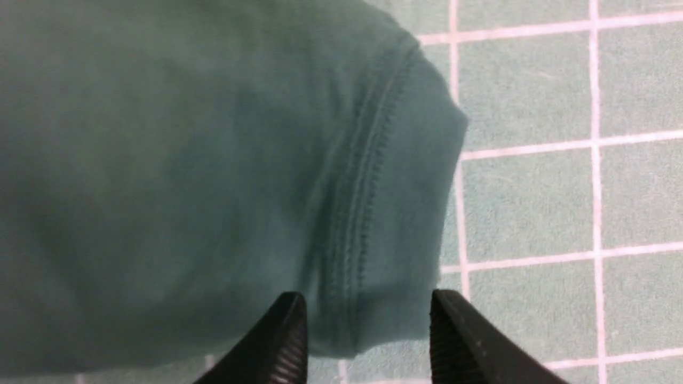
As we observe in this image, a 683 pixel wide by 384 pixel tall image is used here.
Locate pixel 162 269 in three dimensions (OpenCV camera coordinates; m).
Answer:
(-0.067, 0.024, 0.171)

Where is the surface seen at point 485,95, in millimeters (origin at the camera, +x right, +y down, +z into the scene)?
(47, -37, 171)

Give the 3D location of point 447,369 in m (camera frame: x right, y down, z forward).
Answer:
(0.020, 0.035, 0.100)

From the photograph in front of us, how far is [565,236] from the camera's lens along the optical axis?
0.178 m

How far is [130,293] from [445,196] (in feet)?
0.381

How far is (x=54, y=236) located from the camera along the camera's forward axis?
16.8cm

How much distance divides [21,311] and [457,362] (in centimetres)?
15.8

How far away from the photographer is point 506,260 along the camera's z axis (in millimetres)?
179

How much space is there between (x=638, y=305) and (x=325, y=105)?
0.137 meters

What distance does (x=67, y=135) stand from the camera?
0.160m

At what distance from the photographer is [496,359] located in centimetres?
8.3

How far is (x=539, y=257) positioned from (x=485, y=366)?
0.109 metres

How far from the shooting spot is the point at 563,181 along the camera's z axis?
17.5cm

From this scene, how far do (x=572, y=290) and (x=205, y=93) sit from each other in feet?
0.487

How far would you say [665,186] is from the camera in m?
0.176

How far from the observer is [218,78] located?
159mm

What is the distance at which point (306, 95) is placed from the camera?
0.524ft

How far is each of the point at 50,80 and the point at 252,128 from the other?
6.6cm
